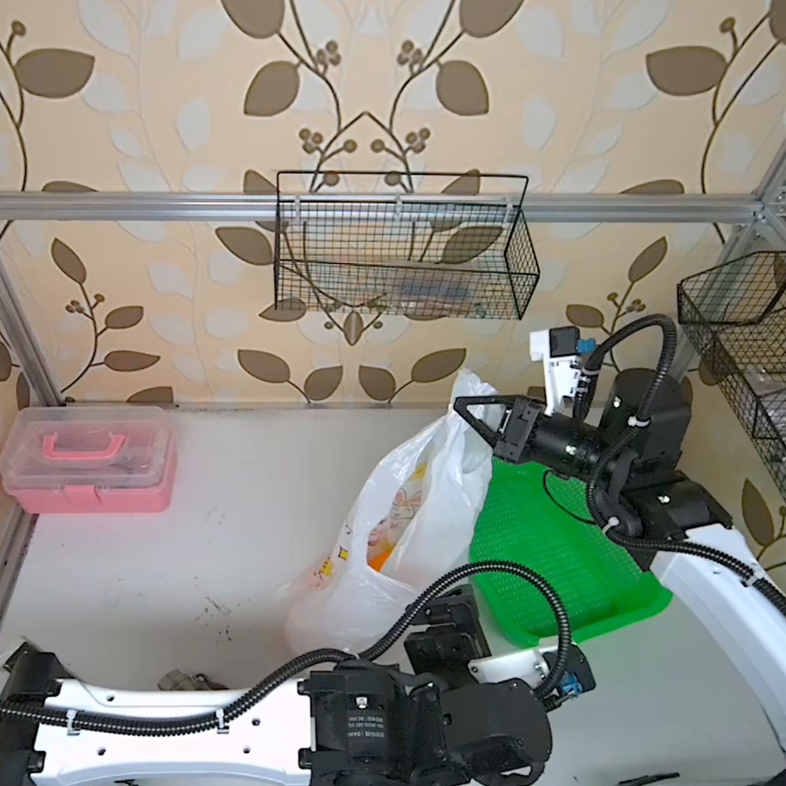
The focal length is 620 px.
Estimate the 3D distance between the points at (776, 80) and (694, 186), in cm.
14.8
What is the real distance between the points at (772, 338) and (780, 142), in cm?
27.4
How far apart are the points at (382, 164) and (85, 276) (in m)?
0.523
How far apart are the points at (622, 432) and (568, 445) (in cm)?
6.3
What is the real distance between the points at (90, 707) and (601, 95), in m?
0.953
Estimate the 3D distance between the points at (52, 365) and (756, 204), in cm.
121.2
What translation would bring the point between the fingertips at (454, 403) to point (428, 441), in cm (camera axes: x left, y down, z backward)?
2.7, 4.2, -1.5
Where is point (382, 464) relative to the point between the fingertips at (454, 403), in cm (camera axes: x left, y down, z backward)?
8.1, 6.9, -2.1
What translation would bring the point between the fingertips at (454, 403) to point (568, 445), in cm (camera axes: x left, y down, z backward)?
-9.5, 5.1, 8.8
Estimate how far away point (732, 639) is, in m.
0.485
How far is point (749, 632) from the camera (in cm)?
46.9
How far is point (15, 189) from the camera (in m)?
0.946
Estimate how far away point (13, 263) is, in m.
1.037
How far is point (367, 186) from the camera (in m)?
0.933
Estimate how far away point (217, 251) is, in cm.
101.3
